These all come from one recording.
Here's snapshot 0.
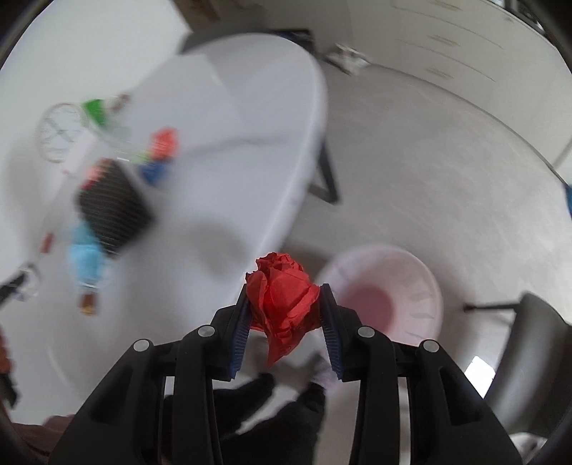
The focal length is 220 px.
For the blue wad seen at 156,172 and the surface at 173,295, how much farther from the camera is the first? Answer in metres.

about 0.069 meters

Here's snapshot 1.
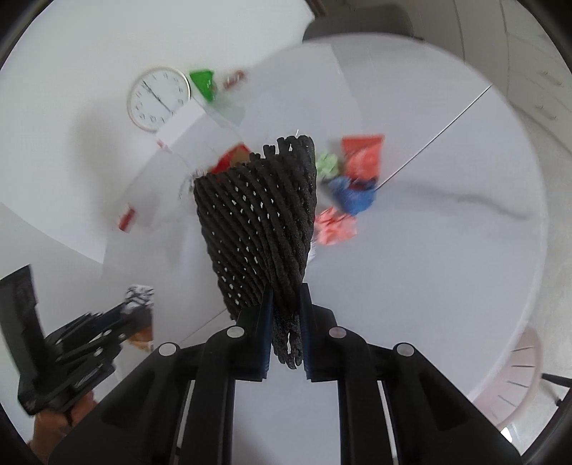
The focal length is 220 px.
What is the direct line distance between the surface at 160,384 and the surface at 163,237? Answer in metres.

about 0.436 meters

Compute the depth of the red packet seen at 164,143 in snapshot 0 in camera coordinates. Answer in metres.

about 0.305 meters

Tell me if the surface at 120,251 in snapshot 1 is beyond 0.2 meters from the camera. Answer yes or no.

yes

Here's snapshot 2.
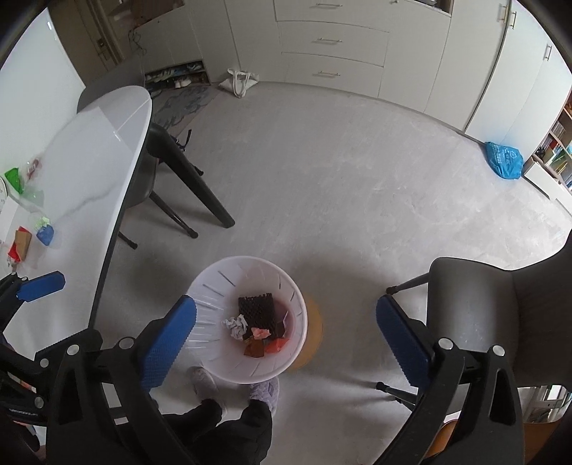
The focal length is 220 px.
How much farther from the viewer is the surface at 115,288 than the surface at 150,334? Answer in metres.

about 0.928 meters

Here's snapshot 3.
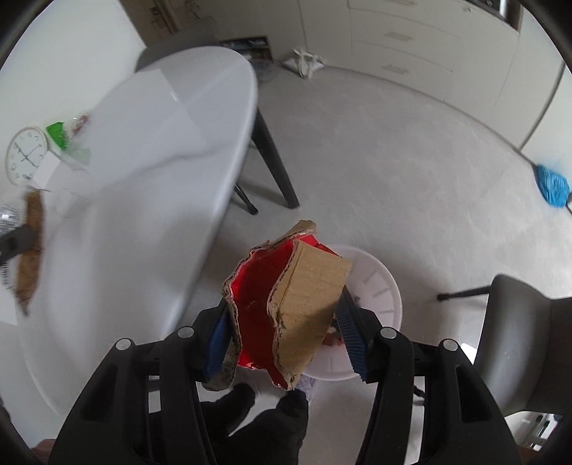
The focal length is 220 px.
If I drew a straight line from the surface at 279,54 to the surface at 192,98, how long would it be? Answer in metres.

about 2.046 meters

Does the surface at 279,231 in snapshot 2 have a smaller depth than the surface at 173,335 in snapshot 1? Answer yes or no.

no

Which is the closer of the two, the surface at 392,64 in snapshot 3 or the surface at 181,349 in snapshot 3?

the surface at 181,349 in snapshot 3

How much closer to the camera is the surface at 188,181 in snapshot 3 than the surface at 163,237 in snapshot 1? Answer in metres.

0.191 meters

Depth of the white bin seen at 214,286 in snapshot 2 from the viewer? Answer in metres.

about 0.477 meters

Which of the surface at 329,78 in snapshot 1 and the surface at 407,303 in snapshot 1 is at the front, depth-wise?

the surface at 407,303 in snapshot 1

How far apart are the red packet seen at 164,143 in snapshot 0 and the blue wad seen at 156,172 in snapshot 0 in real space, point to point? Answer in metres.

about 0.059 meters

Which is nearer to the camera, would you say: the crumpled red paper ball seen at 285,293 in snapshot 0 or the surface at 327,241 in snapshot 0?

the crumpled red paper ball seen at 285,293 in snapshot 0

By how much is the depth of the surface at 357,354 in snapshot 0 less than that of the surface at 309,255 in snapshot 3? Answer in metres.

0.029 meters

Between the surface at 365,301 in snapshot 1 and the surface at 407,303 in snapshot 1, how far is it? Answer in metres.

about 0.040 meters

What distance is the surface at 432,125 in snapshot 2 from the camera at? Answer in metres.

about 1.294 meters

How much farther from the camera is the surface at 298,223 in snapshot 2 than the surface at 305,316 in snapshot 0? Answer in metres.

0.968 meters

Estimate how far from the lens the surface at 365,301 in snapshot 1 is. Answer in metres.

about 0.189 meters

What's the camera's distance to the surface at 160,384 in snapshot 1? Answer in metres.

about 0.047 meters

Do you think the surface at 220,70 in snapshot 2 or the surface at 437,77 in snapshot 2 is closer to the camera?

the surface at 437,77 in snapshot 2

